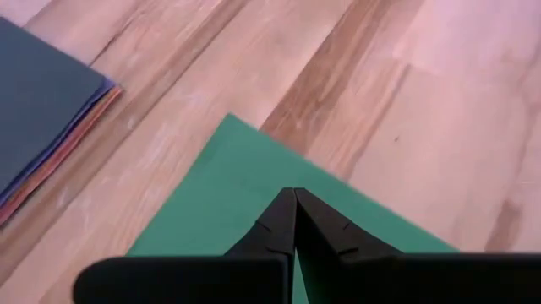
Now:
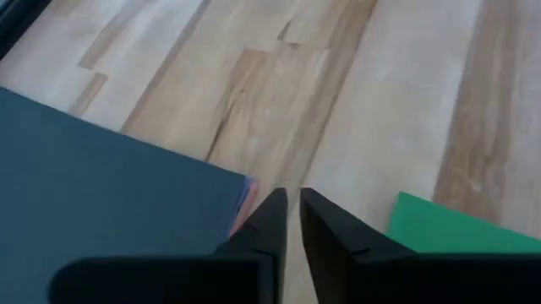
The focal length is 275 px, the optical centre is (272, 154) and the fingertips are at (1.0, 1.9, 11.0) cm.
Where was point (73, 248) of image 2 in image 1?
out of view
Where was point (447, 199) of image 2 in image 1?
[272, 130]
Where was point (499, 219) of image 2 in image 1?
[306, 152]
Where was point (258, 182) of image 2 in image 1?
[124, 89]
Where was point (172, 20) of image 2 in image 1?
out of view
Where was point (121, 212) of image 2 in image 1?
out of view
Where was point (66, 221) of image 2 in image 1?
out of view
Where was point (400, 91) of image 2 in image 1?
[273, 37]
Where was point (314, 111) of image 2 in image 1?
[195, 41]
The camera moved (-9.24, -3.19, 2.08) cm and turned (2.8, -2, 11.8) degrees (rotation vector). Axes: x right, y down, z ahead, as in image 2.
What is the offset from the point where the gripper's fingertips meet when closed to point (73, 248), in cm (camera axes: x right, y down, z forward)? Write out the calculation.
Same point in image 1: out of view, so can't triangulate
Estimated depth ≈ 17.1 cm
Right of the camera = (x - centre x) · depth / focal length = (73 - 272) · 17.1 / 275 = -12.4 cm
Down from the camera = (y - centre y) · depth / focal length = (248 - 154) · 17.1 / 275 = 5.8 cm
Offset = (right, down, depth) - fingertips = (-12.4, 5.8, 17.1) - (1.0, 1.9, 11.0) = (-13.4, 3.9, 6.1) cm
Between the fingers? no
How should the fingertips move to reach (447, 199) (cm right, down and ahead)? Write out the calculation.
Same point in image 1: (272, 130)
Lens distortion: small
With the camera's turn undone = (272, 130) rotated by (-2.8, 2, -11.8) degrees = (278, 143)
Shift in x = 278 - 447 = -169 px
Pixels from centre = 278 - 272 = 6 px
Depth = (focal length · move right - pixels from centre · move ahead) / shift = (275 · (-9.24) - 6 · 2.08) / (-169) = (-2541 - 12.48) / (-169) = -2553.48 / (-169) = 15.1 cm
Right of the camera = (x - centre x) · depth / focal length = (447 - 272) · 15.1 / 275 = 9.6 cm
Down from the camera = (y - centre y) · depth / focal length = (199 - 154) · 15.1 / 275 = 2.5 cm
Offset = (right, down, depth) - fingertips = (9.6, 2.5, 15.1) - (1.0, 1.9, 11.0) = (8.6, 0.6, 4.1) cm
Between the fingers? no
